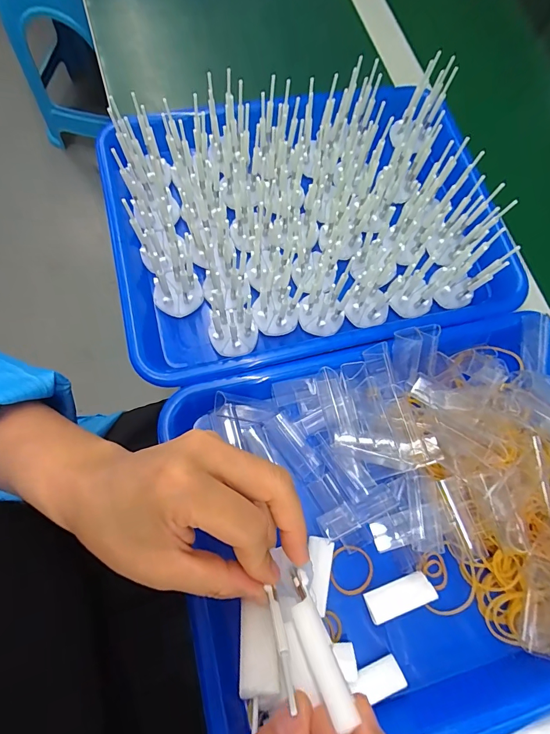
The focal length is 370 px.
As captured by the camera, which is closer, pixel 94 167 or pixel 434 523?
pixel 434 523

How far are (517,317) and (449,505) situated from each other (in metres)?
0.162

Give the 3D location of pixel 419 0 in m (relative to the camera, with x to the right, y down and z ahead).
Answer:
(0.336, -0.850, 0.860)

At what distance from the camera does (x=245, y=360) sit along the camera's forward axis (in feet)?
0.902

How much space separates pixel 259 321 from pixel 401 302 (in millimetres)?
124

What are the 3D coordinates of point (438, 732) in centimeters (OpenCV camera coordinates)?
(9.7, 21.6, 21.9)

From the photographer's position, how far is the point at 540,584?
253 millimetres

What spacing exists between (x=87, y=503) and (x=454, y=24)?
57.00 inches

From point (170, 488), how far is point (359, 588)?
180 mm

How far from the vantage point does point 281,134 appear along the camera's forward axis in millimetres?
314

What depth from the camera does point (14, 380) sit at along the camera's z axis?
0.777 feet

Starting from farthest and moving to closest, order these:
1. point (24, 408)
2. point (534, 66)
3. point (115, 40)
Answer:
point (534, 66) → point (115, 40) → point (24, 408)

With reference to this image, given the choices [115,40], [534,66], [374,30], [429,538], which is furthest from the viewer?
[534,66]

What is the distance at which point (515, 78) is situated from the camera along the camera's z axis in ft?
4.113

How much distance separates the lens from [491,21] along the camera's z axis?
1078 mm

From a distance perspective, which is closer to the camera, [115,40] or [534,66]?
[115,40]

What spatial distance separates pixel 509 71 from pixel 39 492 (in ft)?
5.631

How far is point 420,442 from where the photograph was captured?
27.2cm

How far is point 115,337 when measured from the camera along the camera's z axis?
127.0cm

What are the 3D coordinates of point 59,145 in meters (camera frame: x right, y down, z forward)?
(-0.771, -0.794, 1.325)

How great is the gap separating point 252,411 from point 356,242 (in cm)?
17.1

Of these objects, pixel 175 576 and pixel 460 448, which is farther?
pixel 460 448

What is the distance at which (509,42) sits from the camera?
1.130 m
